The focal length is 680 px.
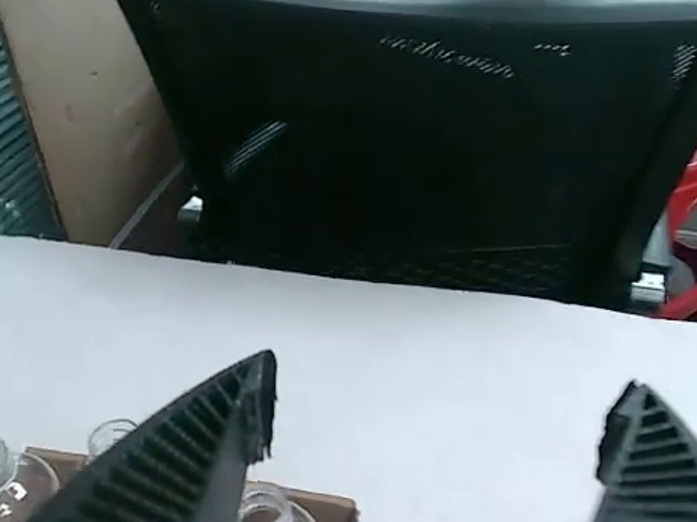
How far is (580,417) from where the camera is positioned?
1.342ft

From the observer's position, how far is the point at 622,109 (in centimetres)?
58.9

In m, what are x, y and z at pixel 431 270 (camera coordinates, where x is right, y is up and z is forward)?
(0.094, -0.010, 0.775)

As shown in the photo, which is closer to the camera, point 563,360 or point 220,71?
point 563,360

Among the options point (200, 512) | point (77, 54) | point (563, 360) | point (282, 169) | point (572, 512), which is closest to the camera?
point (200, 512)

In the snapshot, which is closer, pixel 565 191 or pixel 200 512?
pixel 200 512

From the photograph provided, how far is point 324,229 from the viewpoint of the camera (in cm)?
77.6

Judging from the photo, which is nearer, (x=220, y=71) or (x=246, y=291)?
(x=246, y=291)

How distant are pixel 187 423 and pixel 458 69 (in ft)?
1.734

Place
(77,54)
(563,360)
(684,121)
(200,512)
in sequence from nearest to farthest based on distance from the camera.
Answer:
(200,512), (563,360), (684,121), (77,54)

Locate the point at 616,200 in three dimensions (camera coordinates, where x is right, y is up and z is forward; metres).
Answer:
(0.258, 0.058, 0.671)

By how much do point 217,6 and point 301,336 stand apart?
31.3 centimetres

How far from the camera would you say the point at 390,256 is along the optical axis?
0.778 meters

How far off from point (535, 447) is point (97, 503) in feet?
1.121

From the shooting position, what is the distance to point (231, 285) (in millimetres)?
529

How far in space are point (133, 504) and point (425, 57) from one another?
54.3 cm

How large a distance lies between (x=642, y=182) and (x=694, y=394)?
27.7 cm

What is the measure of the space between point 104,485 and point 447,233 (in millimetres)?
662

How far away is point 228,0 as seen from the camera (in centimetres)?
59.0

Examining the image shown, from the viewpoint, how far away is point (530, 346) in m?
0.460

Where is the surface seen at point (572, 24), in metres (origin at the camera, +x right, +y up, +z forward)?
(0.169, 0.179, 0.527)

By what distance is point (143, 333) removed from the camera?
488mm

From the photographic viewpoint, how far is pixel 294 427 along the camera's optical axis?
1.330ft
